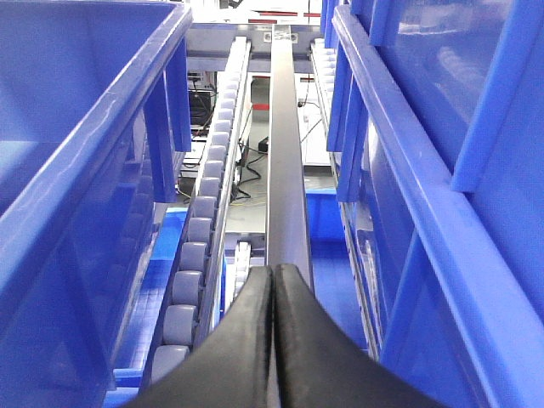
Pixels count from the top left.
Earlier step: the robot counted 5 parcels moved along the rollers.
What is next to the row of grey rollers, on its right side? A long, flat metal rail runs to the right of the grey rollers.
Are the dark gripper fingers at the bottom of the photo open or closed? The gripper fingers look closed, with their tips together.
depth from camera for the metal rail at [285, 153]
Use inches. 19.7 inches.
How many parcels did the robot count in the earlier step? 5 parcels
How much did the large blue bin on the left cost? Can't tell from the photo.
